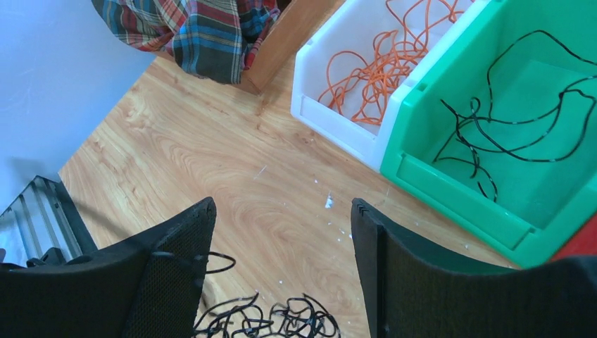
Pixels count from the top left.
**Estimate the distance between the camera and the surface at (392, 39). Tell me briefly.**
Its depth is about 33.1 cm.

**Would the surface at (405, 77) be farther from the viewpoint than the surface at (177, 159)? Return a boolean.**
False

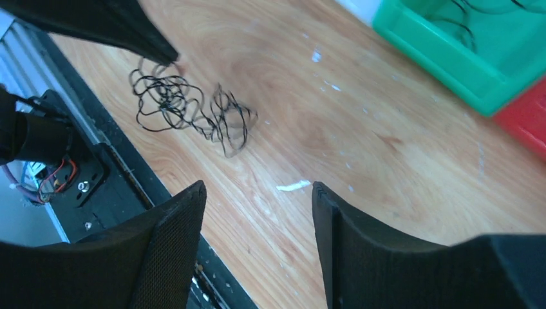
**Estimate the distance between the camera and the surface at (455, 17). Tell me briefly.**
Its depth is about 24.5 cm.

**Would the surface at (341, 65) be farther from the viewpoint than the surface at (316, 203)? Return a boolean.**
True

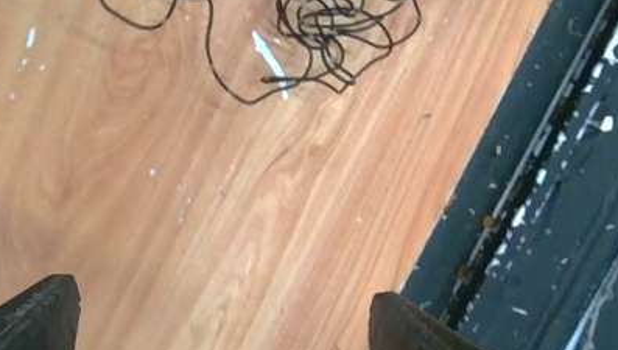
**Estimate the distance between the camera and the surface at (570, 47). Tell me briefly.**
Its depth is about 35.5 cm.

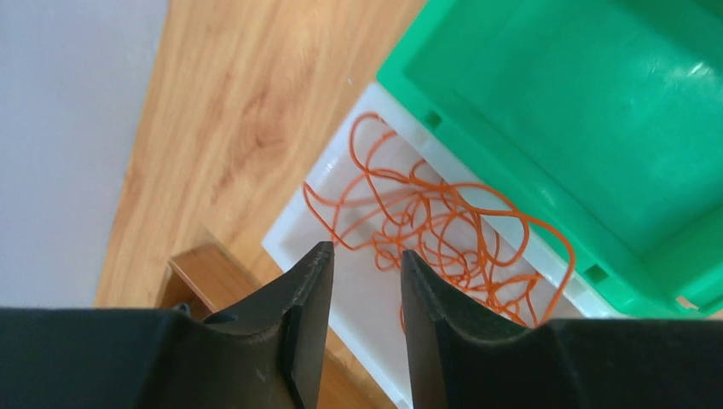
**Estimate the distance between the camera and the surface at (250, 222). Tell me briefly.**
Its depth is about 33.8 cm.

